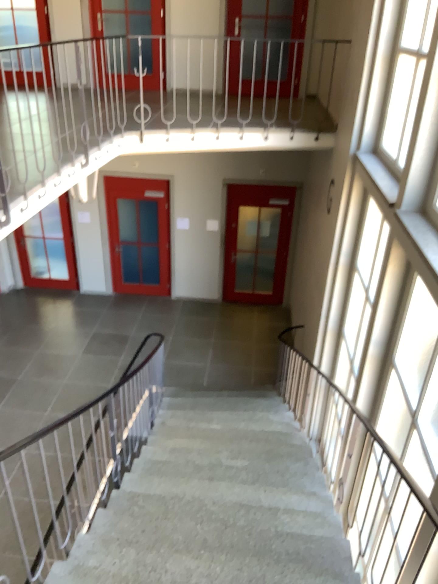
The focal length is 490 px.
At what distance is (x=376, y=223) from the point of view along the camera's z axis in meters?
4.47

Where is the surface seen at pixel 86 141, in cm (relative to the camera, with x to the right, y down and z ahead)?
(-116, -127, 431)

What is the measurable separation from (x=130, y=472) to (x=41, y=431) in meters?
1.69

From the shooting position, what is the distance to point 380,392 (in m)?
3.77

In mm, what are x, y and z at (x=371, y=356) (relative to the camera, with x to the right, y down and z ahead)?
(1226, 560, 3908)

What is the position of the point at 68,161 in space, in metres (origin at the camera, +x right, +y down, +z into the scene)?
(-1.24, -1.03, 4.07)

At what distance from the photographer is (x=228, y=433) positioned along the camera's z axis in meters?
4.90

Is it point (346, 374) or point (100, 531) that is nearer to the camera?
point (100, 531)

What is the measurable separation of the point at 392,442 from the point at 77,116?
3.62 meters

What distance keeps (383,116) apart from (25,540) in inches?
159

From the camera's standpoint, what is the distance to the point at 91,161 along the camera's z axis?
442 centimetres

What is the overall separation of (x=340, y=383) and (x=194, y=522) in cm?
209

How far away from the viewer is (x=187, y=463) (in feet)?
13.5

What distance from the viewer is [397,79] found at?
386 cm

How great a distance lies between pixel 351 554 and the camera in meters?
2.89

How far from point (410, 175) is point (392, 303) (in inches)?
37.3

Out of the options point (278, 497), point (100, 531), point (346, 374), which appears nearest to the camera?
point (100, 531)

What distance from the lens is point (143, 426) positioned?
15.6ft

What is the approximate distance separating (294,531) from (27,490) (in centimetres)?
172

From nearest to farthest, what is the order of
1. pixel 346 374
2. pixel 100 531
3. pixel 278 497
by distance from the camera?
pixel 100 531
pixel 278 497
pixel 346 374

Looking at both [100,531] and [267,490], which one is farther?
[267,490]

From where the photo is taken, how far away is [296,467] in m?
4.20
